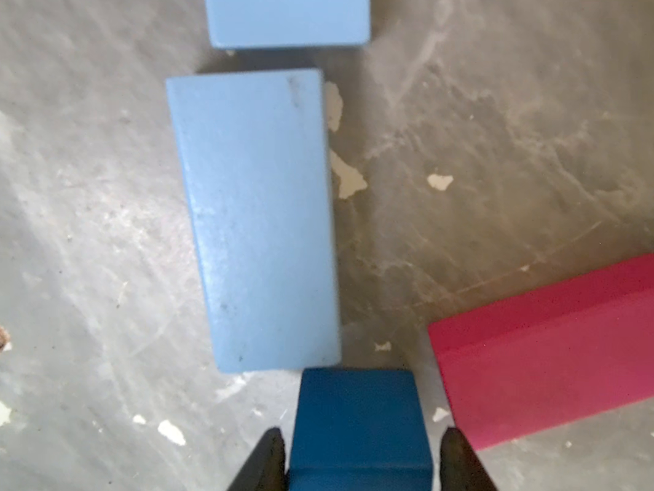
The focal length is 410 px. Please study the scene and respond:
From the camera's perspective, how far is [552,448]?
0.12 m

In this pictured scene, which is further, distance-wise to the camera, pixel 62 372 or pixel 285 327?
pixel 62 372

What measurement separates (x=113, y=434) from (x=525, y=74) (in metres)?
0.14

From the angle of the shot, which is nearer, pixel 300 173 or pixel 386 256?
pixel 300 173

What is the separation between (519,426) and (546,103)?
0.234 feet

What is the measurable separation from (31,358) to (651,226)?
160 mm

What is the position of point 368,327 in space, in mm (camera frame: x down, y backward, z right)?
(19, -109, 11)

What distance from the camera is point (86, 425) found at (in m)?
0.12

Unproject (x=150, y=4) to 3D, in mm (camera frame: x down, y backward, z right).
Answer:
(-45, -82, -35)

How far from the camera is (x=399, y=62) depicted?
8.5 centimetres

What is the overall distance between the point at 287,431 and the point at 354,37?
98mm

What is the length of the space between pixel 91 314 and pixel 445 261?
8.9cm

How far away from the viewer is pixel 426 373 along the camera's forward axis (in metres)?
0.11

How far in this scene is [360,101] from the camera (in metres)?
0.09

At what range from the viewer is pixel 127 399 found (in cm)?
11.7

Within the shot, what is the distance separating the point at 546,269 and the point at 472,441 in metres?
0.04

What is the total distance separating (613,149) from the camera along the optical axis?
9.2 centimetres

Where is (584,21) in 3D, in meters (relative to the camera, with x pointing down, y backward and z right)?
(-0.044, -0.081, 0.054)

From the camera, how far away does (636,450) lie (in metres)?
0.12

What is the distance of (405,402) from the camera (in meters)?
0.10
